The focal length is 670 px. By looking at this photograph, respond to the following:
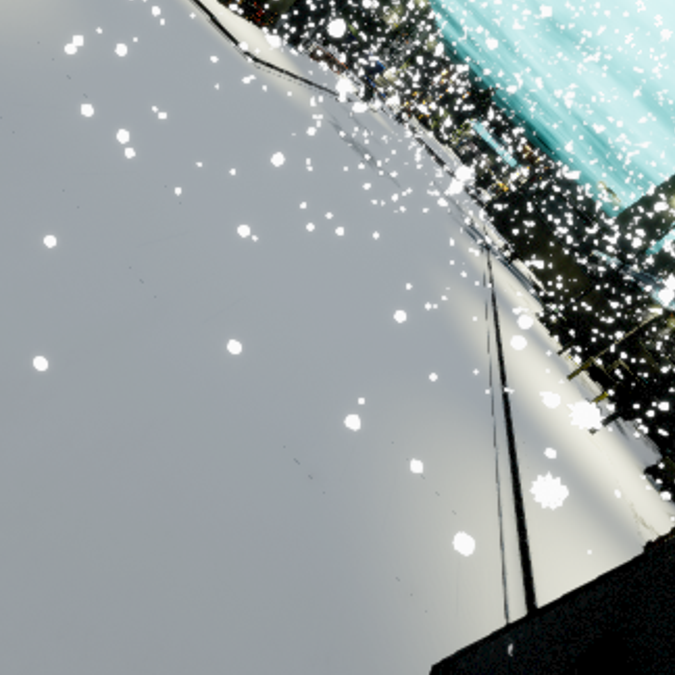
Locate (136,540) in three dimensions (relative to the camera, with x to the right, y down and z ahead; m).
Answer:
(-1.72, 1.69, 5.69)

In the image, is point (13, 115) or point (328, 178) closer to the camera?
point (13, 115)

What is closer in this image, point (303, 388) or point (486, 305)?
point (303, 388)

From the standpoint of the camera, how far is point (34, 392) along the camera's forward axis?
5.74 meters

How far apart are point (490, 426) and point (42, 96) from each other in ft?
41.5

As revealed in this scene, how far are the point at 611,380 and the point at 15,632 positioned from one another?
40786 millimetres

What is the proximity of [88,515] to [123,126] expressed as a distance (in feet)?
27.4

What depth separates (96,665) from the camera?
471 cm

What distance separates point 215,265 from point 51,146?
3.17 metres

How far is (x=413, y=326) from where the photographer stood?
18.2m

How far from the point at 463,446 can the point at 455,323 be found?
868 centimetres

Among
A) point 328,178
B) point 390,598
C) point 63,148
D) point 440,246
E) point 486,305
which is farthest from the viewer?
point 440,246

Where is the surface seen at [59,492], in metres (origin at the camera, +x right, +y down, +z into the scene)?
(-2.26, 1.24, 5.32)

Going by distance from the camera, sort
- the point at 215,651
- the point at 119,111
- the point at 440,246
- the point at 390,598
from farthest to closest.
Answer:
1. the point at 440,246
2. the point at 119,111
3. the point at 390,598
4. the point at 215,651

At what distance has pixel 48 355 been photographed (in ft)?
20.3

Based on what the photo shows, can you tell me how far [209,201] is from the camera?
12435 millimetres

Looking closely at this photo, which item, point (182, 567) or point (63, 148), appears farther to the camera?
point (63, 148)

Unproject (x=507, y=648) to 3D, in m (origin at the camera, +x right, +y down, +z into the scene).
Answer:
(1.07, 2.02, 4.89)

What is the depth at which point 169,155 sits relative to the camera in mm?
12391

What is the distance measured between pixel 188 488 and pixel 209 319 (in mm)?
3165

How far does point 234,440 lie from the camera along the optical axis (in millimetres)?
7849

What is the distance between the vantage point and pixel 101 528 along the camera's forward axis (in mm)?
5454

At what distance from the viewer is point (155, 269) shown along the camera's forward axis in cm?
896
